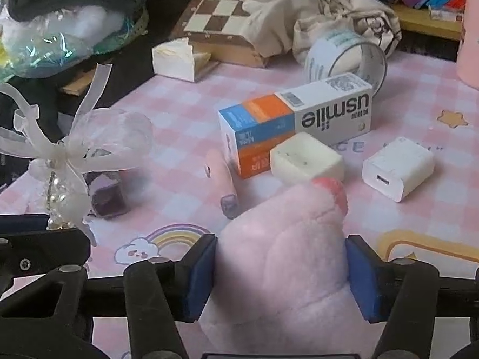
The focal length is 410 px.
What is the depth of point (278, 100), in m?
0.376
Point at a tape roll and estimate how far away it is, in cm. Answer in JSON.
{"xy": [347, 58], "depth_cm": 42.4}
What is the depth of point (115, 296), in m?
0.081
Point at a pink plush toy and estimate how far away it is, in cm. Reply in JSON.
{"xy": [287, 253], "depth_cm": 12.7}
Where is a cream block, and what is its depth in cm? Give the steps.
Position in the image: (306, 158)
Edge pixels: (269, 160), (342, 155)
Apparent size = sqrt((342 - 269)^2 + (160 - 155)^2) = 73 px
Physical size: about 6.3 cm
Depth = focal length * physical size / apparent size = 410 * 6.3 / 73 = 35.4 cm
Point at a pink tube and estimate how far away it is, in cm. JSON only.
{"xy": [221, 180], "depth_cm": 33.8}
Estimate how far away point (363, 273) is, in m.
0.113
